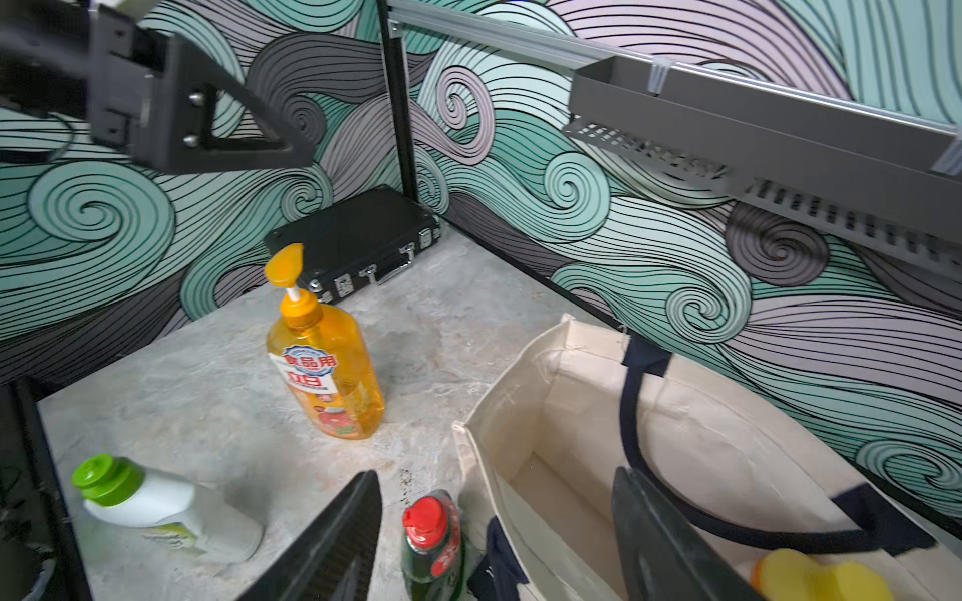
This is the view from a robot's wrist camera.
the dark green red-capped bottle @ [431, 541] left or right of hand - Left
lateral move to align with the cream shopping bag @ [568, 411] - Right: 8.4 centimetres
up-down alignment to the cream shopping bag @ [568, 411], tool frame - Down: 18.2 centimetres
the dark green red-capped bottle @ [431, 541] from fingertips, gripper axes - Left: 4.4 centimetres, down: 16.6 centimetres and forward: 8.0 centimetres
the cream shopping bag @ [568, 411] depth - 37.0 centimetres
